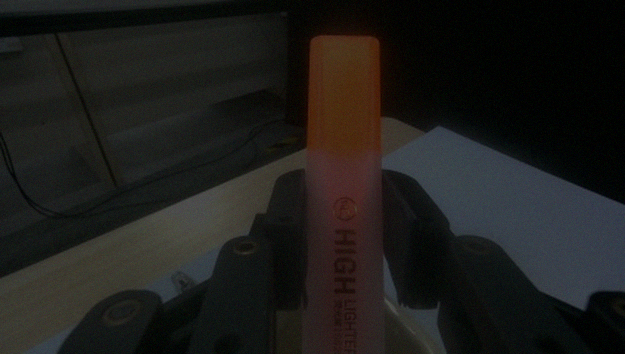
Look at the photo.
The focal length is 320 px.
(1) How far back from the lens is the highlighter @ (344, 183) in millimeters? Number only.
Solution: 81
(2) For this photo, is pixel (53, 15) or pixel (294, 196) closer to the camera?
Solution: pixel (294, 196)
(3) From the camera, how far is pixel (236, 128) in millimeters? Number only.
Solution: 1767
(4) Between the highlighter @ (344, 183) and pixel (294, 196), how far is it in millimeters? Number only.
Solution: 13
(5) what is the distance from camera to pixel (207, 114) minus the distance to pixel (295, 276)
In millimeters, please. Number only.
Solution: 1812
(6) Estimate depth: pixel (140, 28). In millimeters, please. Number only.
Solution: 1149
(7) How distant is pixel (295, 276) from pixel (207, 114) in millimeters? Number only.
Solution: 1952
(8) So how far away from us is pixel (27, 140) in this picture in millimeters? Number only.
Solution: 1036
